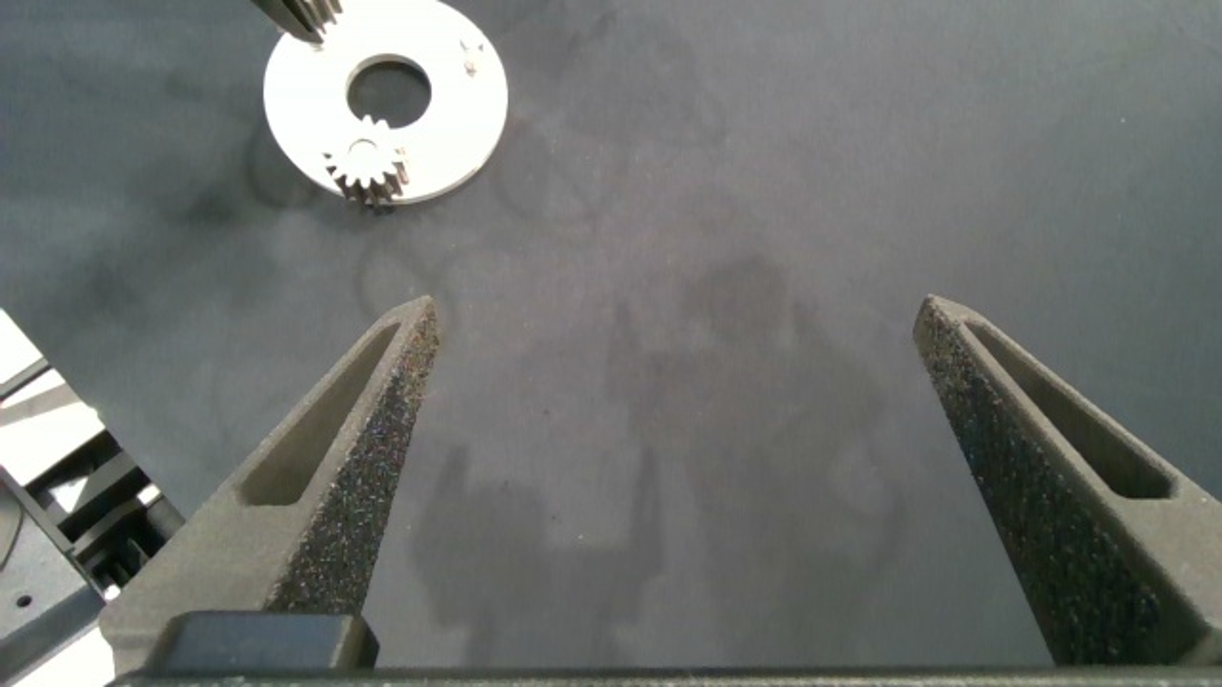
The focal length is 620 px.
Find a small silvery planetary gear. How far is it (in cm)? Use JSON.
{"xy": [367, 165], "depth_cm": 34.5}
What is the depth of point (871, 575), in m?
0.360
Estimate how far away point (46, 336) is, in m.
0.322
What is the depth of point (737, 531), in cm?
35.4
